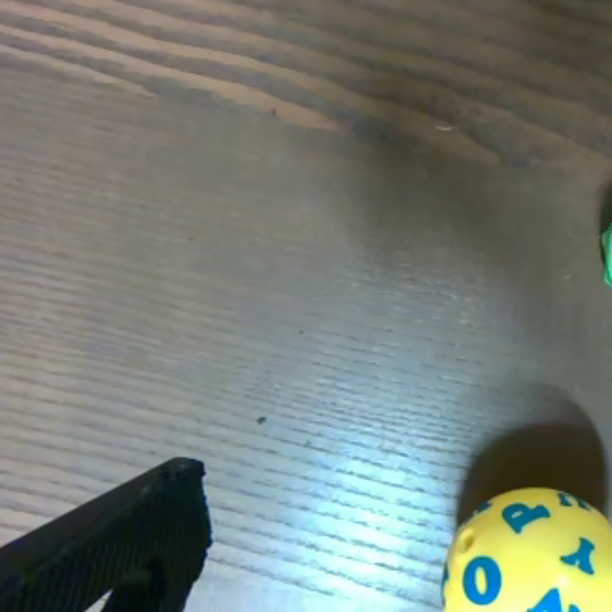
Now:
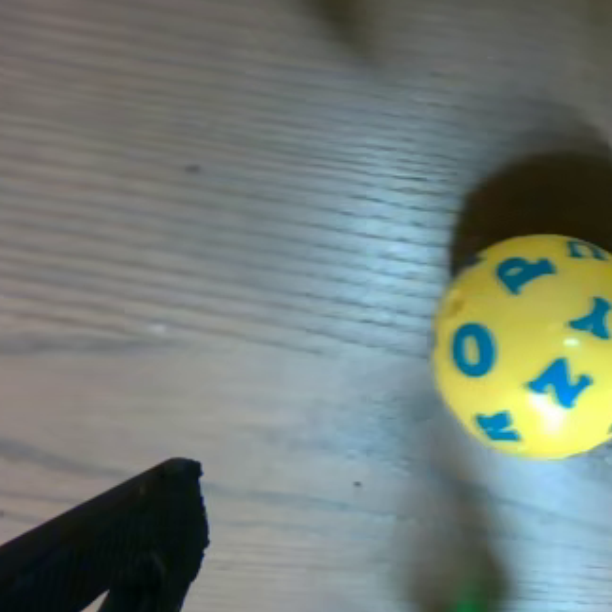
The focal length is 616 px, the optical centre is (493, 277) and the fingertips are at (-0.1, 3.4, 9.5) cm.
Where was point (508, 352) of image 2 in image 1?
[511, 582]
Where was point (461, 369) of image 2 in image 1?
[471, 597]
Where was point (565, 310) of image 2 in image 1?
[558, 547]
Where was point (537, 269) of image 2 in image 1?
[535, 513]
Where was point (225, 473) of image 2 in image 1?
out of view
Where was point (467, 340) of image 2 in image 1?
[477, 572]
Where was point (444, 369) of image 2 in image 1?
[457, 597]
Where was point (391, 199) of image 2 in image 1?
[415, 454]
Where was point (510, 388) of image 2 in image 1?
out of view
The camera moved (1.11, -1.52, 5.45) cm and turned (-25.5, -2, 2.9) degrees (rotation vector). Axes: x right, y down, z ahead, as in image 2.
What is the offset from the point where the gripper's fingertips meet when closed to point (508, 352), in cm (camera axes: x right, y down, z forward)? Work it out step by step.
Same point in image 1: (511, 582)
Lens distortion: small
Corrected for the turn = (511, 582) rotated by (25.5, 2, -2.9) degrees = (537, 285)
Disparity in y = 285 - 352 = -67 px
Pixels from centre = 285 - 277 = 8 px
Depth = (focal length * move down - pixels from centre * move ahead) / disparity = (616 * (-1.52) - 8 * 5.45) / (-67) = (-936.32 - 43.6) / (-67) = -979.92 / (-67) = 14.6 cm
Right of the camera = (x - centre x) * depth / focal length = (508 - 493) * 14.6 / 616 = 0.4 cm
Down from the camera = (y - centre y) * depth / focal length = (352 - 277) * 14.6 / 616 = 1.8 cm
Offset = (right, down, depth) - fingertips = (0.4, 1.8, 14.6) - (-0.1, 3.4, 9.5) = (0.5, -1.6, 5.1) cm
Would the fingertips close on that exact spot? no
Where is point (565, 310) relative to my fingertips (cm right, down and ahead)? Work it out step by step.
Same point in image 1: (558, 547)
Lens distortion: small
Corrected for the turn = (558, 547) rotated by (25.5, 2, -2.9) degrees = (580, 254)
Disparity in y = 254 - 310 = -56 px
Pixels from centre = 254 - 277 = -23 px
Depth = (focal length * move down - pixels from centre * move ahead) / disparity = (616 * (-1.52) - (-23) * 5.45) / (-56) = (-936.32 - (-125.35)) / (-56) = -810.97 / (-56) = 14.5 cm
Right of the camera = (x - centre x) * depth / focal length = (565 - 493) * 14.5 / 616 = 1.7 cm
Down from the camera = (y - centre y) * depth / focal length = (310 - 277) * 14.5 / 616 = 0.8 cm
Offset = (right, down, depth) - fingertips = (1.7, 0.8, 14.5) - (-0.1, 3.4, 9.5) = (1.8, -2.6, 5.0) cm
Would the fingertips close on that exact spot? no
